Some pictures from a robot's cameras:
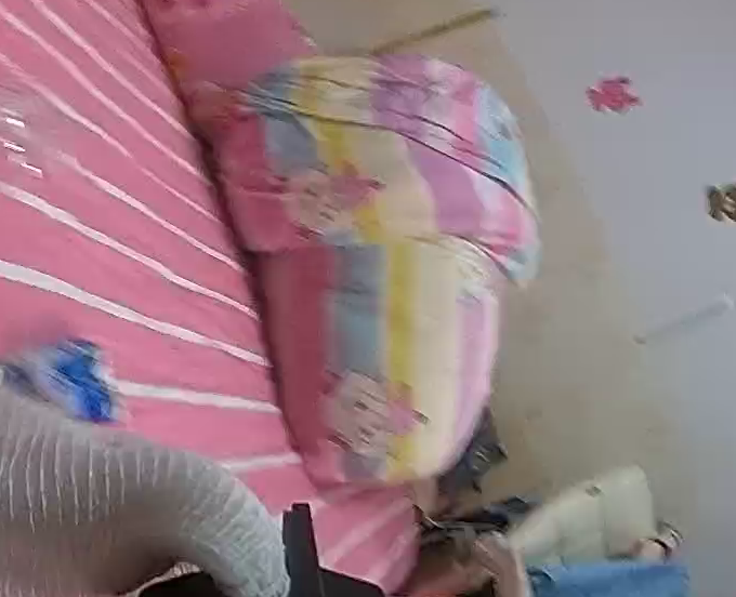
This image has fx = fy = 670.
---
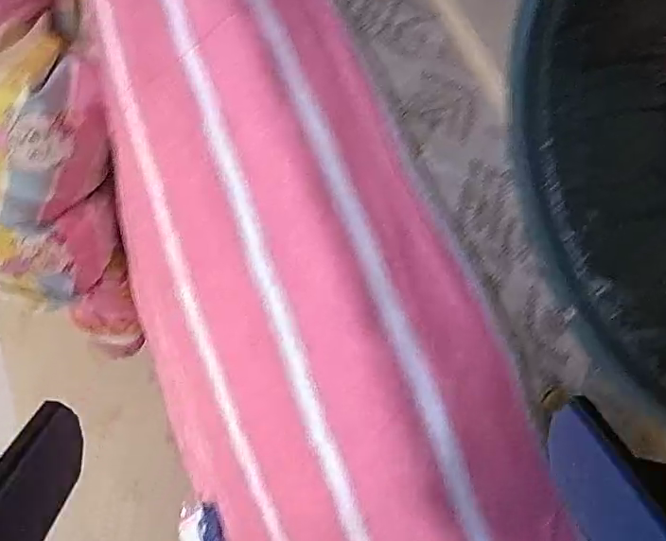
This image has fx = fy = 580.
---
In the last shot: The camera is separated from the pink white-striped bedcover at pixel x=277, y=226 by 0.34 metres.
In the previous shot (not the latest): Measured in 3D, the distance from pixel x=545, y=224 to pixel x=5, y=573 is 2.11 metres.
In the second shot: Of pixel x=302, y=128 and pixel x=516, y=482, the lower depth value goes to pixel x=516, y=482.
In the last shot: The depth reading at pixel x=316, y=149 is 0.34 metres.
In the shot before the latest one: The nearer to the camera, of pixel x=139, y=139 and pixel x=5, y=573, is pixel x=5, y=573.
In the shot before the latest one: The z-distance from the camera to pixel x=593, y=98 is 2.12 metres.
